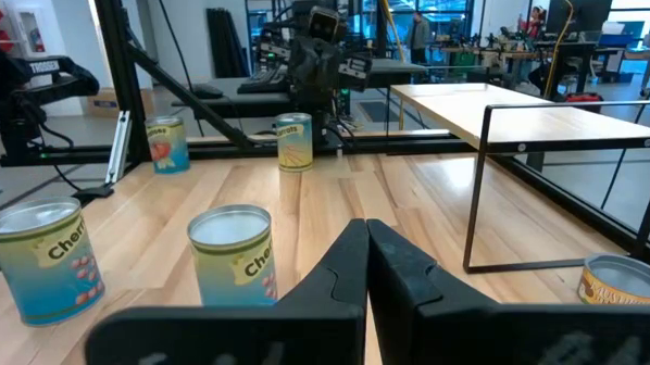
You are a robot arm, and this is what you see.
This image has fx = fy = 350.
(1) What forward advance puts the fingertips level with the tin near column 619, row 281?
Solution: 172 mm
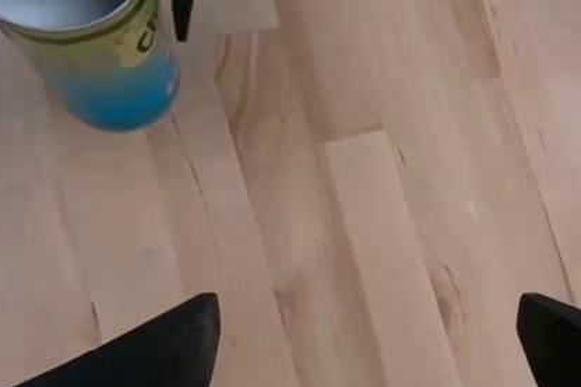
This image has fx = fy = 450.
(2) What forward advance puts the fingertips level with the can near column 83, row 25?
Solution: 80 mm
